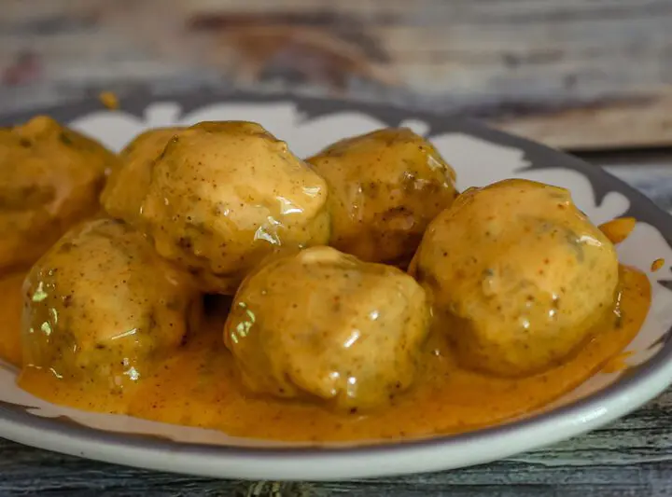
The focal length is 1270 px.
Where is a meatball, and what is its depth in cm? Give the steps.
Location: (516, 277)
Opposite edges: (430, 225), (595, 324)
Size in the image = sqrt((595 - 430)^2 + (324 - 225)^2) = 192 px
True size ≈ 3.8 cm
Distance from the camera = focal length * true size / size in the image = 1270 * 3.8 / 192 = 25.1 cm
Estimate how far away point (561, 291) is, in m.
0.250
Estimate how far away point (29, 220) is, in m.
0.291
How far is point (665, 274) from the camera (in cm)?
27.8
